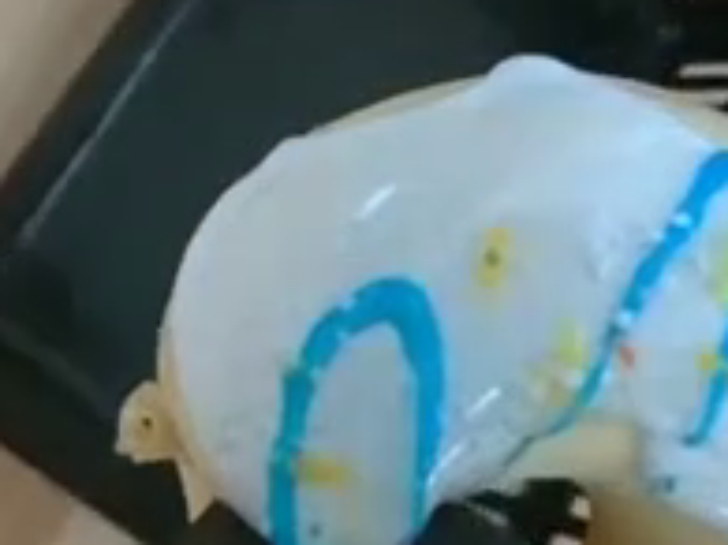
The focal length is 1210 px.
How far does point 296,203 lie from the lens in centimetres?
9.3

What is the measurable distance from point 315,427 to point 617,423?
0.079 ft

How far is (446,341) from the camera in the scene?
0.090m

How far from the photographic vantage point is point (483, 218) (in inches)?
3.59

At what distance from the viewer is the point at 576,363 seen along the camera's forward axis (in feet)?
0.305

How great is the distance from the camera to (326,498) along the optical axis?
0.088 metres

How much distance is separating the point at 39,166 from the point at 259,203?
0.084 metres

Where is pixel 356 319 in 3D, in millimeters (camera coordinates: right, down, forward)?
(-1, 3, 90)

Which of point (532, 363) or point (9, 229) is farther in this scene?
point (9, 229)

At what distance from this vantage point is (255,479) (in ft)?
0.293

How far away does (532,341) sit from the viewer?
0.091 metres

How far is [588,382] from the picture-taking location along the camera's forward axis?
0.093 metres

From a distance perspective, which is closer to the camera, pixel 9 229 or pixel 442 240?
pixel 442 240

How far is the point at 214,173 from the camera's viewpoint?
0.627ft

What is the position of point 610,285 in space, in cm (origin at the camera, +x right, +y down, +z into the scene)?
(1.8, 0.1, 9.3)

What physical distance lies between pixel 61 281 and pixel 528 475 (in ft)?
0.328

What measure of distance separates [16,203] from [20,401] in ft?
0.093

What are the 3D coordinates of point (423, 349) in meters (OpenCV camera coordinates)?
(0.004, 0.006, 0.090)

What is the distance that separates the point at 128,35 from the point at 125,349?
4.7 cm
